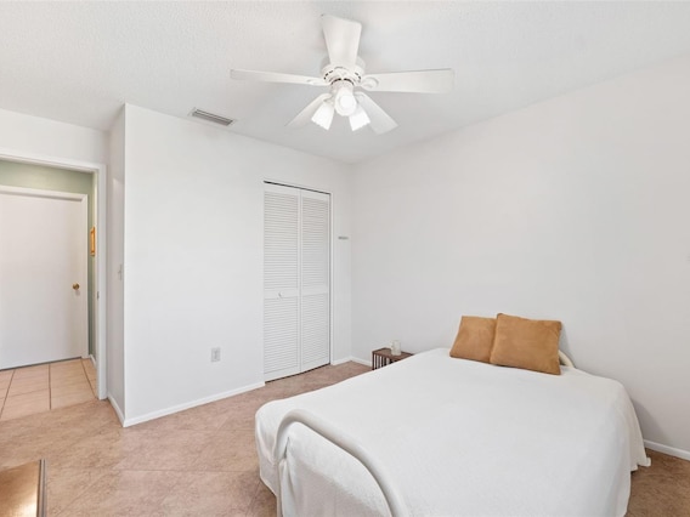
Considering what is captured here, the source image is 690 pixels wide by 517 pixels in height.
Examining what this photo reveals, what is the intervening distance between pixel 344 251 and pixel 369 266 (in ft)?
1.28

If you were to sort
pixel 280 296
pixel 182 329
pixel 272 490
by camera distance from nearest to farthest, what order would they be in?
1. pixel 272 490
2. pixel 182 329
3. pixel 280 296

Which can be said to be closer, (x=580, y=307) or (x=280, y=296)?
(x=580, y=307)

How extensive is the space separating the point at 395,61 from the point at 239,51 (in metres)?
0.90

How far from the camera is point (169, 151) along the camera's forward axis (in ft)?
8.98

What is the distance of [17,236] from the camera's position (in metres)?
3.86

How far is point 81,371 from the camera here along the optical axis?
3740 mm

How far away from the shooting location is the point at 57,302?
163 inches

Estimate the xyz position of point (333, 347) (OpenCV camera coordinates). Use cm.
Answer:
(-14, 106, 399)

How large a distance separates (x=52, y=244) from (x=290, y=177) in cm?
310

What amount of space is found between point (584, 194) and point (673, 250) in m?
0.60

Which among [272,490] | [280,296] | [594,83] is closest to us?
[272,490]

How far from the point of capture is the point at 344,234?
4.11 metres

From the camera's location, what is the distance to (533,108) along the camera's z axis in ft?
8.65

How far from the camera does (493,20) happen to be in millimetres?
1692

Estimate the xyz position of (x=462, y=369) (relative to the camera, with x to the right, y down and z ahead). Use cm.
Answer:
(82, 78, 236)

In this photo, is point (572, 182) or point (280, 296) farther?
point (280, 296)

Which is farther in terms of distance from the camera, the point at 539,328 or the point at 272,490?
the point at 539,328

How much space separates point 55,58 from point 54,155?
1119 mm

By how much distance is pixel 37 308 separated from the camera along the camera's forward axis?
3993mm

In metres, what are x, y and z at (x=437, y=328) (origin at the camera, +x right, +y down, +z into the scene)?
(0.89, 0.67, 3.25)

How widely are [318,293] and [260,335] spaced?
0.87 m

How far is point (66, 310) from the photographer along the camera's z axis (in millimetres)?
4190
